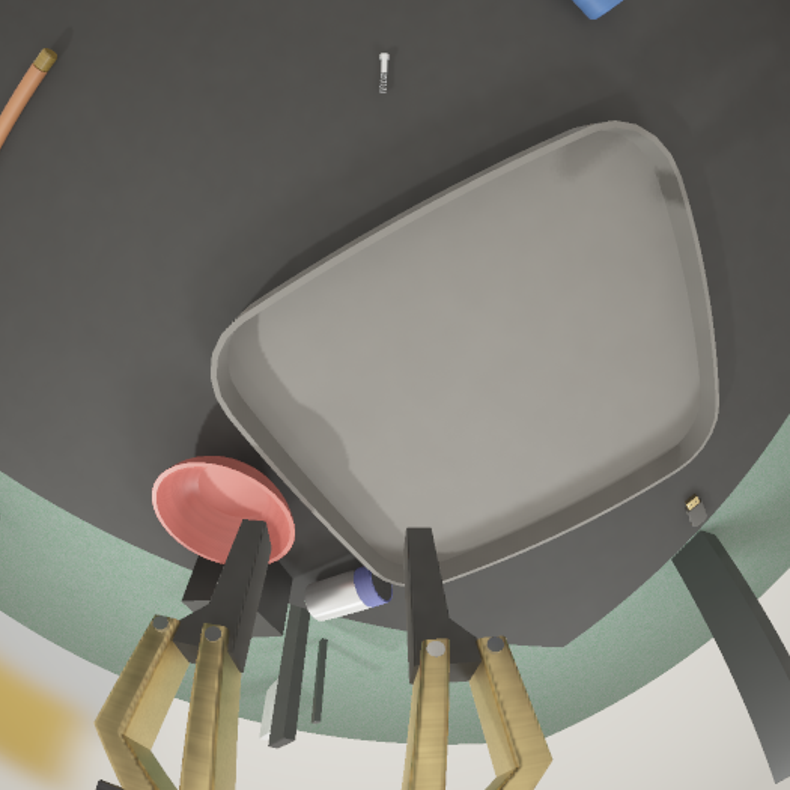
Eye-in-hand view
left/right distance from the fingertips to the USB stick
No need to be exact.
Right: 30 centimetres.
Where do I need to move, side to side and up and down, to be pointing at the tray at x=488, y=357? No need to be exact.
Right: 7 centimetres / up: 2 centimetres.
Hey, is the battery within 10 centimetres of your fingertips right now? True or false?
False.
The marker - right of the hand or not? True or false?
False.
